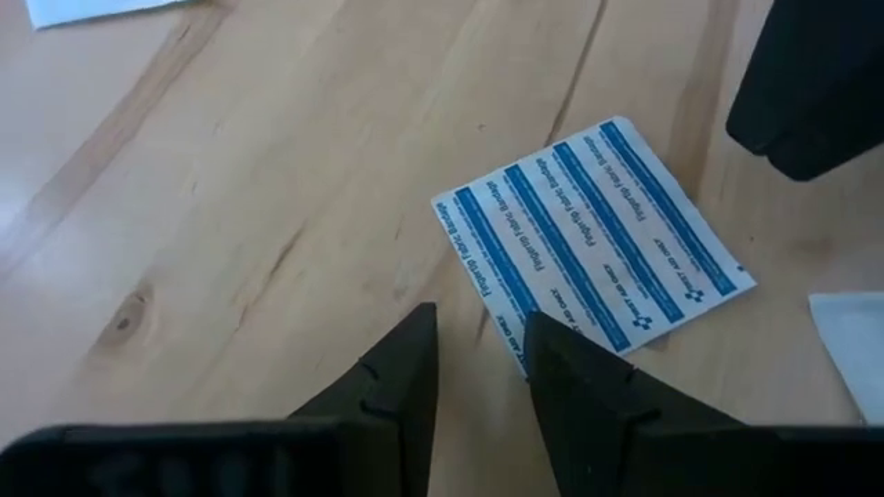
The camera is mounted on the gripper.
Give the distance from the end effector fingertips to the blue-striped strip pack at (587, 246). Answer in a sentence.
I estimate 3.1 cm.

